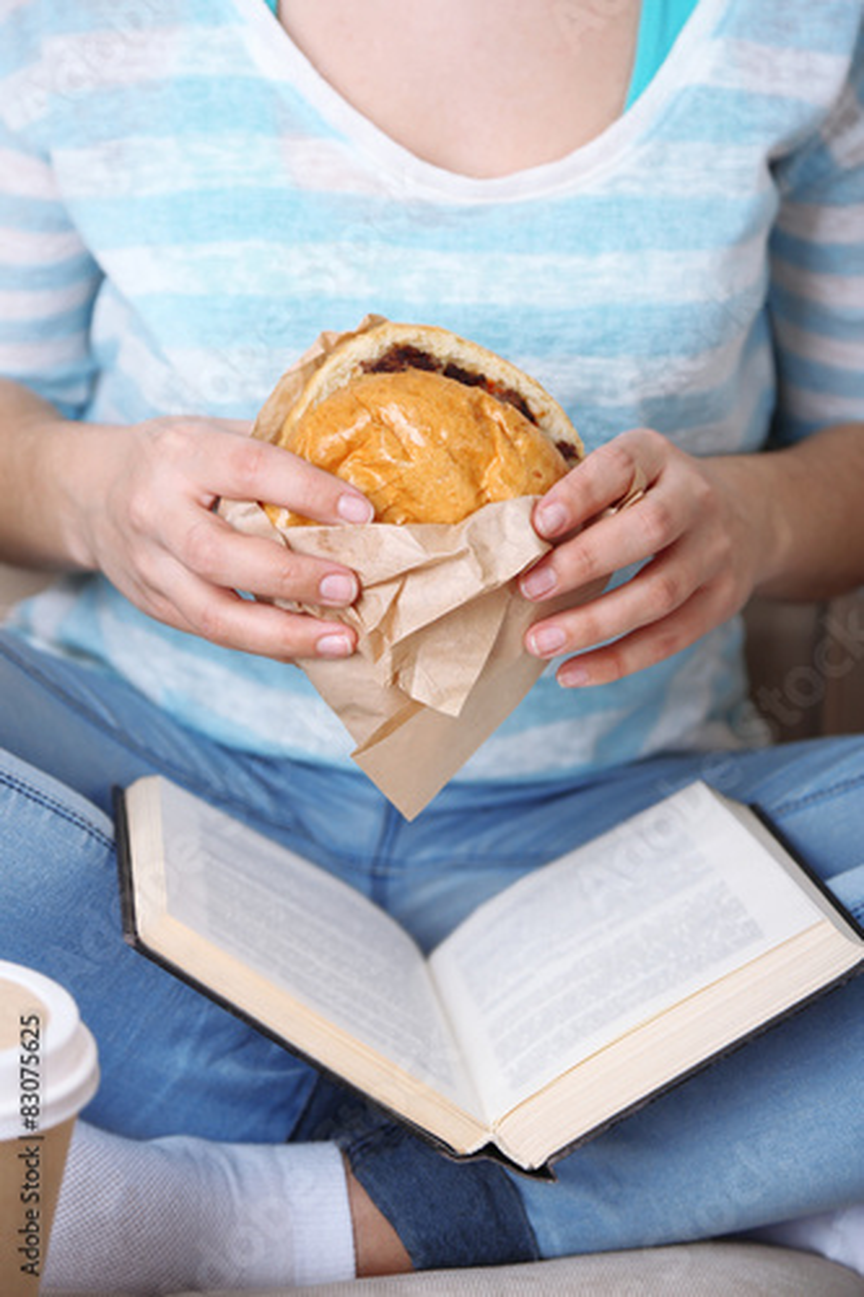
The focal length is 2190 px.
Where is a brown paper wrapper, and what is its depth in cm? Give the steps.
Pixel: (419, 623)
Edge pixels: (320, 338), (460, 763)
Size in pixels = √((460 − 320)² + (763 − 338)²) = 447 px
Real size ≈ 16.7 cm
Distance from the camera = focal length × real size / size in pixels = 2190 × 16.7 / 447 = 81.8 cm
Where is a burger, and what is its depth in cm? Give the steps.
Pixel: (426, 426)
Edge pixels: (289, 413), (579, 442)
Size in pixels = √((579 − 289)² + (442 − 413)²) = 291 px
Real size ≈ 10.9 cm
Distance from the camera = focal length × real size / size in pixels = 2190 × 10.9 / 291 = 82.0 cm
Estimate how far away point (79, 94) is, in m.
1.00
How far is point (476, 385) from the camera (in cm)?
84.9
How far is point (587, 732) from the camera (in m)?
1.06
